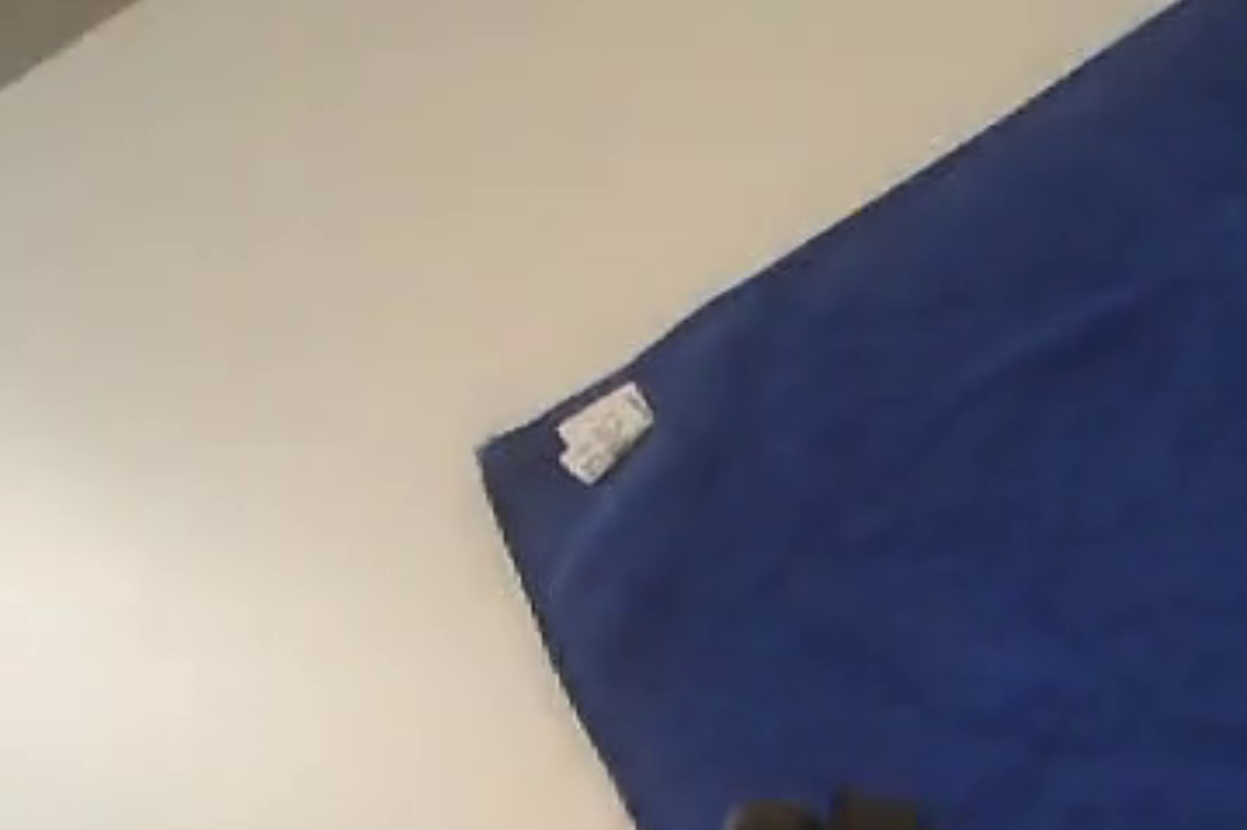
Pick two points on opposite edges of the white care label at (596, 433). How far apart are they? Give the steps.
True span ≈ 3.3 cm
Endpoints: (564, 467), (640, 390)
Apparent span = √((640 − 564)² + (467 − 390)²) = 108 px
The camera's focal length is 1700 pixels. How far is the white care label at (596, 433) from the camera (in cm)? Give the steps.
Distance = focal length × true span / apparent span = 1700 × 3.3 / 108 = 51.9 cm
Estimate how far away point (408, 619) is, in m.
0.526
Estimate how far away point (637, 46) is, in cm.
56.4
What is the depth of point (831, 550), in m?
0.485
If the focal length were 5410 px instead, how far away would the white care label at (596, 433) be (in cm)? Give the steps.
Distance = focal length × true span / apparent span = 5410 × 3.3 / 108 = 165.3 cm
